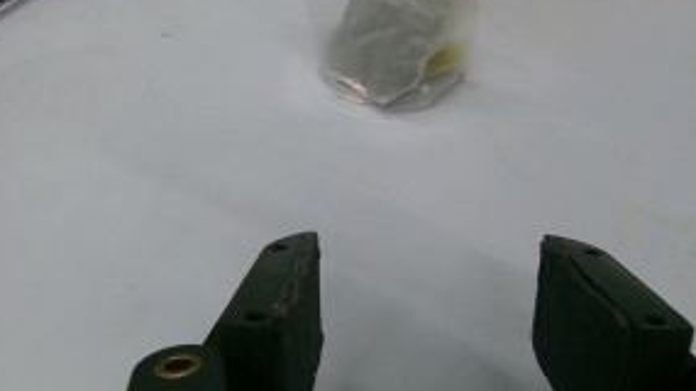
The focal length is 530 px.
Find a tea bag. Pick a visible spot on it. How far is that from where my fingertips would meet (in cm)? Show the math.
Where the fingertips would meet: at (426, 289), depth ≈ 11.2 cm
Tea bag: at (399, 45), depth ≈ 15.4 cm
Forward = object depth - fingertip depth = 15.4 - 11.2 = 4.2 cm
Right of the fingertips ≈ -0.5 cm
Down from the fingertips ≈ -6.9 cm
Total distance = √(forward² + right² + down²) = √(4.2² + (-0.5)² + (-6.9)²) = 8.1 cm
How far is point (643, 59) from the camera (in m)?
0.18
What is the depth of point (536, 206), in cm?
14.6
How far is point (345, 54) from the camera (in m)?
0.17
